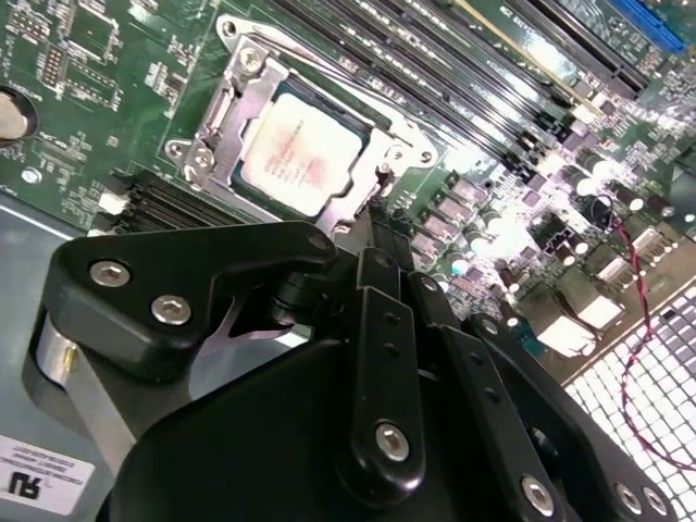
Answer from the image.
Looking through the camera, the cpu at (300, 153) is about 18 centimetres away.
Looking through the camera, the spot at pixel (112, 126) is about 18 centimetres away.
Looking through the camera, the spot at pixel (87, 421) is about 7 centimetres away.
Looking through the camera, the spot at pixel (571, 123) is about 17 centimetres away.
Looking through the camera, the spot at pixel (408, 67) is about 17 centimetres away.
